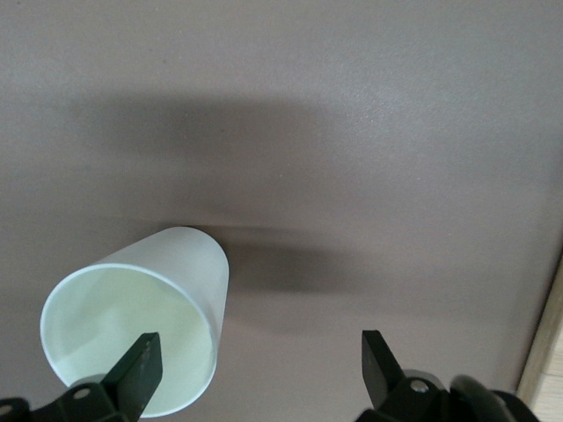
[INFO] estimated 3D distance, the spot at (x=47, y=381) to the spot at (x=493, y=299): 318mm.
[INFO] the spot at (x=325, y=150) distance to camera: 198mm.
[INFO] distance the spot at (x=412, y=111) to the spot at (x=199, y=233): 143mm.
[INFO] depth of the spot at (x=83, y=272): 134mm.
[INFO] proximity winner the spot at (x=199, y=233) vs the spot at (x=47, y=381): The spot at (x=199, y=233).
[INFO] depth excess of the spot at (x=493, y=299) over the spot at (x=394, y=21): 39mm.
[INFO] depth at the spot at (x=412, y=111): 190mm.
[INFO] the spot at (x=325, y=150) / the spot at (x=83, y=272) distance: 136mm.
